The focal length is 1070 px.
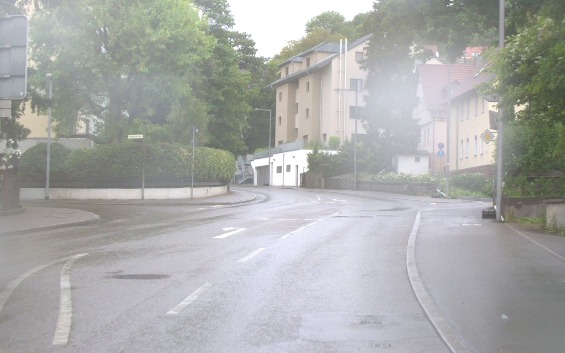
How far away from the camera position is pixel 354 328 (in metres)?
10.2

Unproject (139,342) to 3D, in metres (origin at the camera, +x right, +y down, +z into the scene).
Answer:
(-1.21, 1.39, 9.07)

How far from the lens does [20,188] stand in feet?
94.3

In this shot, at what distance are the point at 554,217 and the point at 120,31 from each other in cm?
2436

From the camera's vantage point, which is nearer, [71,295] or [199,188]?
[71,295]

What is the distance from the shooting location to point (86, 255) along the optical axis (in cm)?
1784

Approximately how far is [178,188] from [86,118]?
562 centimetres

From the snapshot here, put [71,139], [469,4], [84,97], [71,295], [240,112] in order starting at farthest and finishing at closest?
[240,112] → [71,139] → [84,97] → [469,4] → [71,295]

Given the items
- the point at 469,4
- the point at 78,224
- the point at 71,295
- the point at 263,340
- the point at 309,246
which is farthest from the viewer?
the point at 469,4

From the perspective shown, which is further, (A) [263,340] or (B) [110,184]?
(B) [110,184]

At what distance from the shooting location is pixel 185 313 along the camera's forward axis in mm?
10920

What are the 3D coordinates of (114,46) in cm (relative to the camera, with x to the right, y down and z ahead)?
(-760, -584, 4841)

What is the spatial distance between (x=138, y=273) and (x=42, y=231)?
31.9 ft

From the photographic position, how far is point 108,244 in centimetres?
2021

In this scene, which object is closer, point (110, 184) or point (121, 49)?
point (110, 184)

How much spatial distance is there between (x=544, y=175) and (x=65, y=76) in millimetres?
23132

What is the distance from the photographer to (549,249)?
751 inches

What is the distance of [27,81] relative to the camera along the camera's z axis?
2696cm

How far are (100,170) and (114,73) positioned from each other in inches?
172

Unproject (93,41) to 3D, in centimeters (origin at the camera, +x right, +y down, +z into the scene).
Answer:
(-805, -572, 4585)

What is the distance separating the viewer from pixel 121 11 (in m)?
47.2

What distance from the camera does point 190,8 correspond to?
46723mm

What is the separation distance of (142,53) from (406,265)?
105 feet
